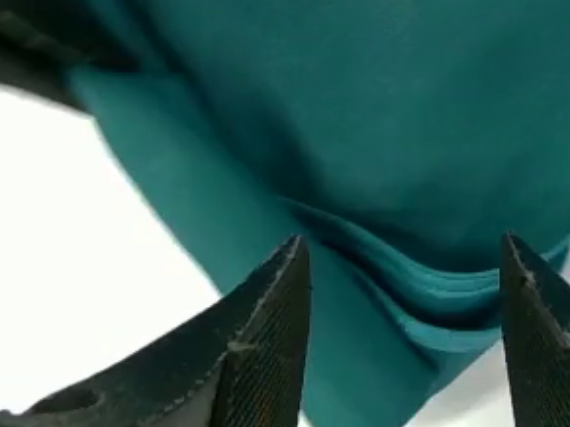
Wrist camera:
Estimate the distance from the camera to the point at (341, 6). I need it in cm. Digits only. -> 20.6
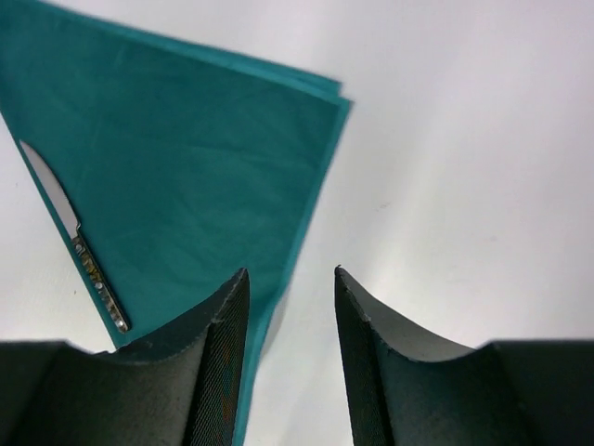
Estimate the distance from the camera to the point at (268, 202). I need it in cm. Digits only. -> 35.9
